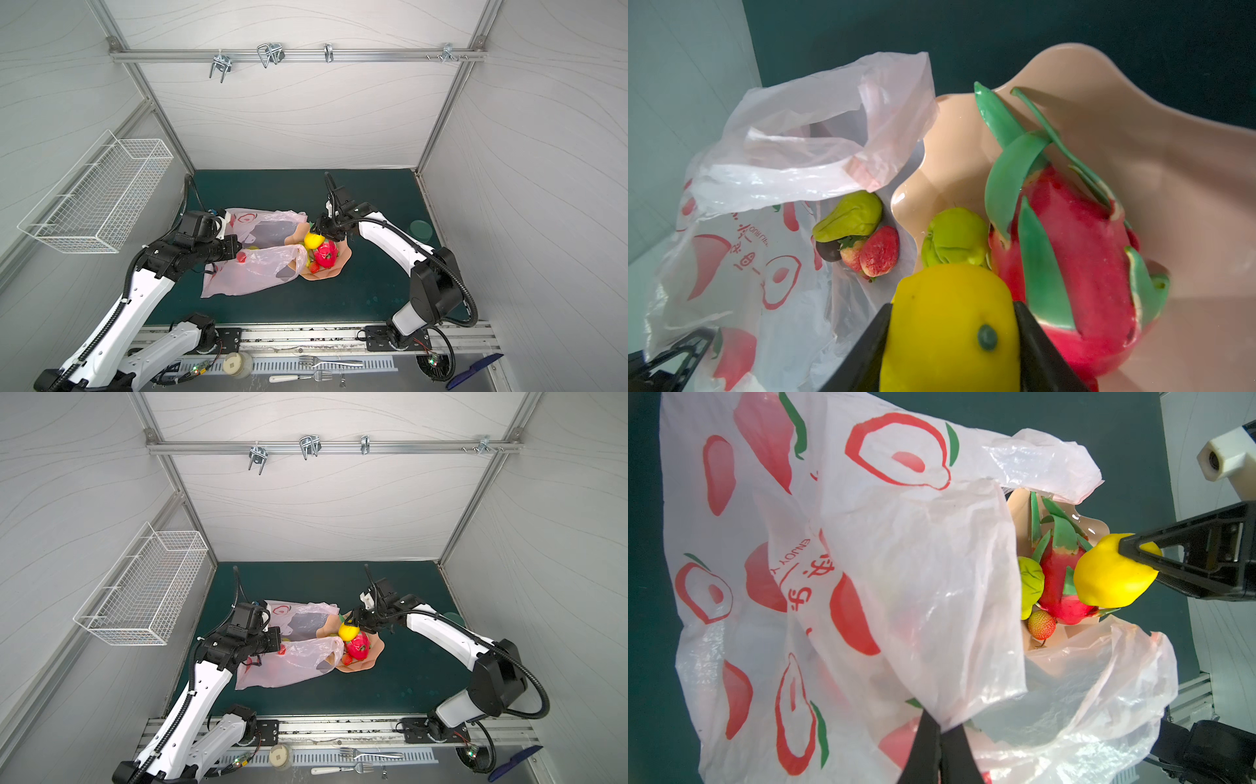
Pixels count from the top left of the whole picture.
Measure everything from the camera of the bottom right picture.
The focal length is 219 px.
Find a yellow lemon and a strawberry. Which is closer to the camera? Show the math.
Yellow lemon: at (1103, 582), depth ≈ 22.0 cm
Strawberry: at (1041, 625), depth ≈ 30.9 cm
Comparison: 22.0 < 30.9
Answer: yellow lemon
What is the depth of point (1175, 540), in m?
0.202
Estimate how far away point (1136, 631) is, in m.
0.176
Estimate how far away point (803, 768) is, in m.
0.136
